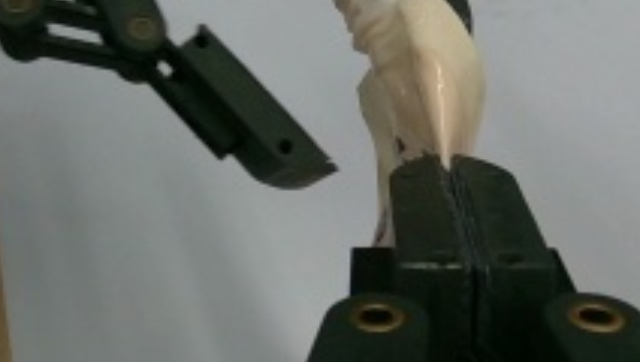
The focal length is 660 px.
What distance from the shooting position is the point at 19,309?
0.33 metres

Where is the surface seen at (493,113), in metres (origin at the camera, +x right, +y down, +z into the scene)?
(0.108, -0.042, 0.396)

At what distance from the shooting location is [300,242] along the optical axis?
1.123ft

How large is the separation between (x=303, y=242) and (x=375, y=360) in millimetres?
279

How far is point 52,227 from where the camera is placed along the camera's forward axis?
1.163 ft

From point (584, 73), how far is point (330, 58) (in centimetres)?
16.8

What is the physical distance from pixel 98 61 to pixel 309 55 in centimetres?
30.1

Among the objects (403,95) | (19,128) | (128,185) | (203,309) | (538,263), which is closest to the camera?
(538,263)

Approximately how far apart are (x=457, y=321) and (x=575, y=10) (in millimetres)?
439

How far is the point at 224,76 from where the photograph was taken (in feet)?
0.45

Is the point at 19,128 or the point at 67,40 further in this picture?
the point at 19,128

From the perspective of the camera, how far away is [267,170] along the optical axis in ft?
0.47

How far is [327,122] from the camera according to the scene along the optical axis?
39.6cm

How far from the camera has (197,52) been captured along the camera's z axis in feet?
0.46

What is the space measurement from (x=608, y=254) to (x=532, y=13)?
20.5 centimetres

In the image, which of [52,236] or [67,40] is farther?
[52,236]

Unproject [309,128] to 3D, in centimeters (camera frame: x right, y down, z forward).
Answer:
(-0.5, -3.2, 39.4)

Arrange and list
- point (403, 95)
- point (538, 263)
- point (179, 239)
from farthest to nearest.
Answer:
point (179, 239) > point (403, 95) > point (538, 263)

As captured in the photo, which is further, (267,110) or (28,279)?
(28,279)

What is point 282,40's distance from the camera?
1.461 ft

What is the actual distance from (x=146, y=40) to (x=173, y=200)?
235 mm

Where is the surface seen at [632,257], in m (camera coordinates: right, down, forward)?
(0.163, 0.040, 0.327)

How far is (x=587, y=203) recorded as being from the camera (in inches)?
13.79
